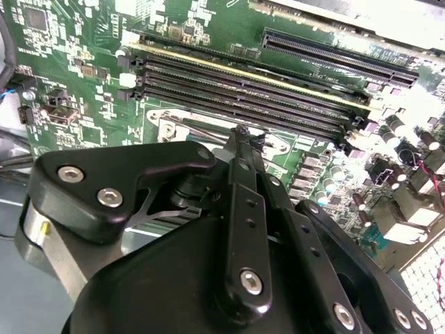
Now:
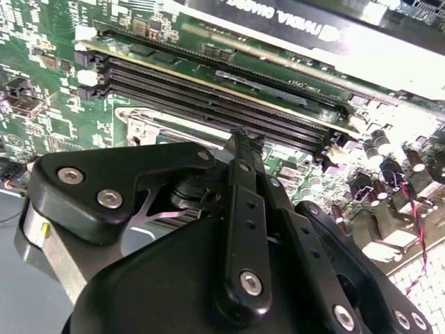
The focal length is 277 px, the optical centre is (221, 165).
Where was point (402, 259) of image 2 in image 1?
[428, 238]
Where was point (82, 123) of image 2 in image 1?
[113, 129]
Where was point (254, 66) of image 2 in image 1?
[278, 62]
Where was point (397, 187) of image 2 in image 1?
[416, 166]
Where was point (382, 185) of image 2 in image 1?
[400, 168]
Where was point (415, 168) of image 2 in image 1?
[430, 147]
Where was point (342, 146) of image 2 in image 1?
[363, 129]
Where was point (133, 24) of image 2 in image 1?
[168, 30]
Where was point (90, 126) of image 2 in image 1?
[120, 131]
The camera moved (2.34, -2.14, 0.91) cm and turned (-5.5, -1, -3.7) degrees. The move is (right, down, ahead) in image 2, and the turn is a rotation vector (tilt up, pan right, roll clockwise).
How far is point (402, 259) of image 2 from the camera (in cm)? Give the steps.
In image 1: (428, 238)
Lens distortion: small
Without the rotation = (428, 238) rotated by (5.5, 1, 3.7) degrees = (427, 224)
Parallax in y = 224 - 259 = -35 px
Pixels from centre = 224 - 165 = 59 px
Depth = (focal length * move down - pixels from centre * move ahead) / parallax = (277 * (-2.14) - 59 * 0.91) / (-35) = (-592.78 - 53.69) / (-35) = -646.47 / (-35) = 18.5 cm
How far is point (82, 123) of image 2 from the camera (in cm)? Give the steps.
In image 1: (113, 129)
Lens distortion: small
Without the rotation = (113, 129) rotated by (5.5, 1, 3.7) degrees = (120, 95)
Parallax in x = 120 - 82 = 38 px
Pixels from centre = 120 - 221 = -101 px
Depth = (focal length * move right - pixels from centre * move ahead) / parallax = (277 * 2.34 - (-101) * 0.91) / 38 = (648.18 - (-91.91)) / 38 = 740.09 / 38 = 19.5 cm
